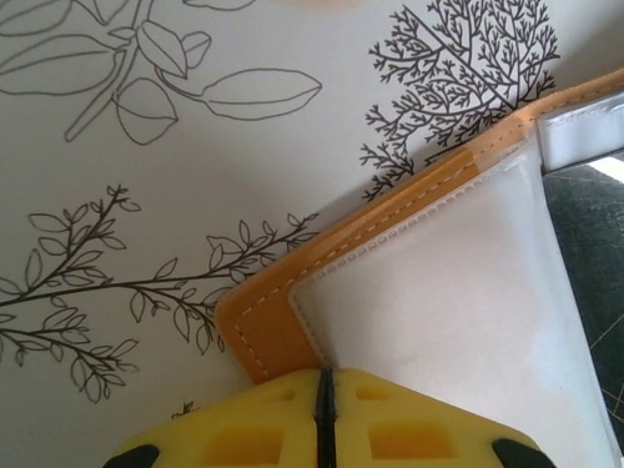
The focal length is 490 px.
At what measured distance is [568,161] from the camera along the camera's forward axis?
10.1 centimetres

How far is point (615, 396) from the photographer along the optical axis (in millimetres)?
122

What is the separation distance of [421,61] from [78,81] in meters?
0.059

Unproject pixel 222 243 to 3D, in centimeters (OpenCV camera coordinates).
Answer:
(-1.5, 0.2, 8.3)

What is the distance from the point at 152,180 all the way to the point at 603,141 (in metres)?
0.089

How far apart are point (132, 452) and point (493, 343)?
75 mm

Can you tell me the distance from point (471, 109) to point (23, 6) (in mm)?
79

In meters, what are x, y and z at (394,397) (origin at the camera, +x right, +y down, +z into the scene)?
(0.013, 0.026, 0.077)

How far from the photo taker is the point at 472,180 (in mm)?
96

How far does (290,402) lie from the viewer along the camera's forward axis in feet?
0.250

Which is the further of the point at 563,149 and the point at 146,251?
the point at 563,149

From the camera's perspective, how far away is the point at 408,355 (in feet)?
0.324

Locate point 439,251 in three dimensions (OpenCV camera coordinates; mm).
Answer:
(25, 3, 96)

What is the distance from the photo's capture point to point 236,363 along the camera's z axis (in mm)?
89

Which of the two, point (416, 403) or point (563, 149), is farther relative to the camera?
point (563, 149)

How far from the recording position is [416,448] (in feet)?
0.240

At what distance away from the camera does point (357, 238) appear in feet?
0.294

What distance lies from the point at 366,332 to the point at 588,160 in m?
0.058

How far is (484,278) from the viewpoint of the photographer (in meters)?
0.101

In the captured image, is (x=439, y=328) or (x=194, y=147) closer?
(x=194, y=147)

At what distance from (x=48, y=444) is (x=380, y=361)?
5.9 cm
